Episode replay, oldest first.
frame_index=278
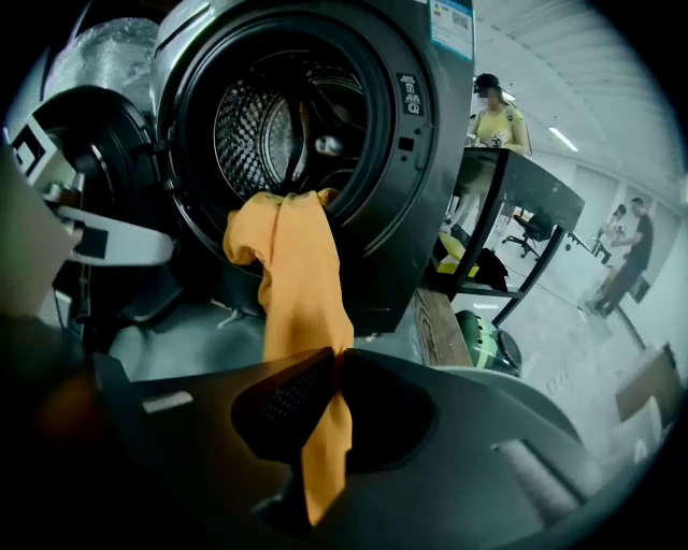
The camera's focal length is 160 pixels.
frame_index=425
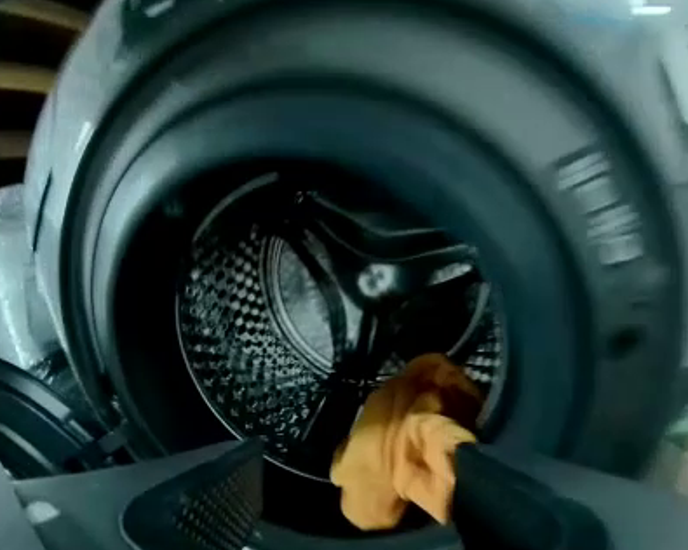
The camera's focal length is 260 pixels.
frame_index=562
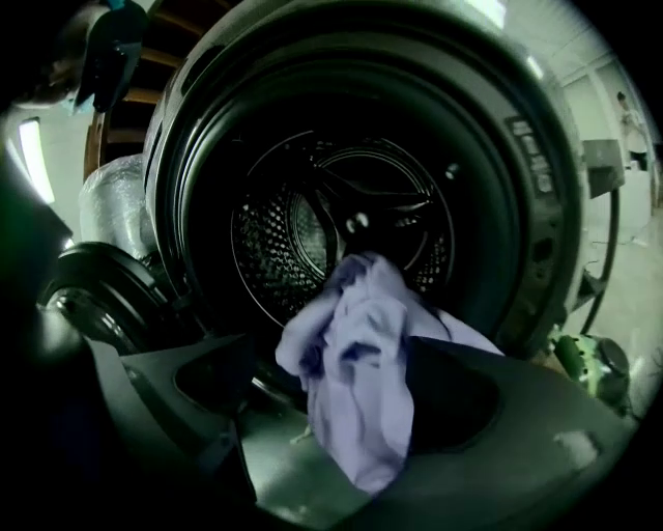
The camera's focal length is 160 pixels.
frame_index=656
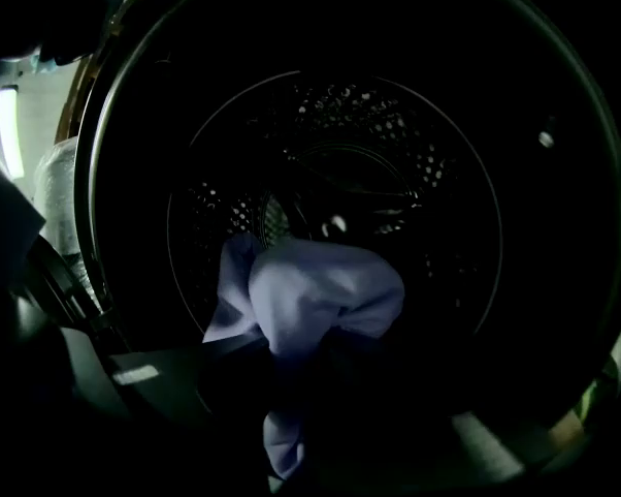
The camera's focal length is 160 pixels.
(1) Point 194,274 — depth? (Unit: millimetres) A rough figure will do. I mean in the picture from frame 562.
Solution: That's 182 millimeters.
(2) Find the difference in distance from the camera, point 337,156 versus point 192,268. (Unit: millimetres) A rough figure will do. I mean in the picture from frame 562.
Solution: Close to 266 millimeters.
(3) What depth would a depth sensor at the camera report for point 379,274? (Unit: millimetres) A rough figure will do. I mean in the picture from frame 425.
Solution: It's 568 millimeters away.
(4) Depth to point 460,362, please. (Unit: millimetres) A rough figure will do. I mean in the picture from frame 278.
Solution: Somewhere near 352 millimeters.
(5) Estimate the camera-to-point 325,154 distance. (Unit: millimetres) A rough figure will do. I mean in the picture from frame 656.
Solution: I'd estimate 391 millimeters.
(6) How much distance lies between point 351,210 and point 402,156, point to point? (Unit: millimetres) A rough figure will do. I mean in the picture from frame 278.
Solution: Somewhere around 101 millimeters.
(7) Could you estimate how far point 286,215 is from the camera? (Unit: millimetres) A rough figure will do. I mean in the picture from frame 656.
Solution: Approximately 461 millimeters.
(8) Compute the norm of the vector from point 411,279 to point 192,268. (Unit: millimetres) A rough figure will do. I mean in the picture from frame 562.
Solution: Just about 569 millimeters.
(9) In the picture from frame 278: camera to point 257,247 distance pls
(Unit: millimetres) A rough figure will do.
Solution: The depth is 189 millimeters.
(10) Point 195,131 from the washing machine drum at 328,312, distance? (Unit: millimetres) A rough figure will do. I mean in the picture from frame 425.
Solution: I get 503 millimeters.
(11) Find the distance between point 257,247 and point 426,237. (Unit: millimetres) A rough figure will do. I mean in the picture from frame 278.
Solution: Somewhere around 245 millimeters.
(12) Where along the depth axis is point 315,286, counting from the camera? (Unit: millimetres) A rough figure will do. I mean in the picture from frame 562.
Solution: 574 millimeters, roughly.
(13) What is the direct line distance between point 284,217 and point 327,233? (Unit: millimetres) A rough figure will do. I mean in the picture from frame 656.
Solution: roughly 140 millimeters
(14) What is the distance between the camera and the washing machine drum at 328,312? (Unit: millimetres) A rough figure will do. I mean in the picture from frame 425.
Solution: That's 595 millimeters.
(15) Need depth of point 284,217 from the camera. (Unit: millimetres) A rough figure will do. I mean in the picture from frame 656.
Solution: It's 467 millimeters away.
